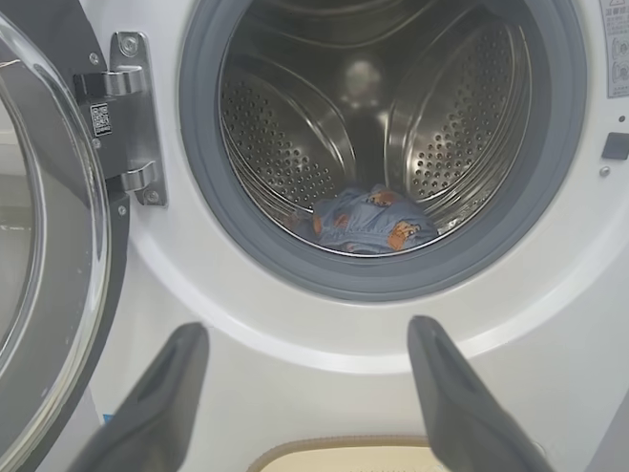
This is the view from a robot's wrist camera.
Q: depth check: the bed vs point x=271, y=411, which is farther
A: There isn't a bed in this view.
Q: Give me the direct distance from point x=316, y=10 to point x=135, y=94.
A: Roughly 15.4 inches in a straight line.
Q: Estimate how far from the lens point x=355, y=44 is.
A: Somewhere near 27.7 inches.
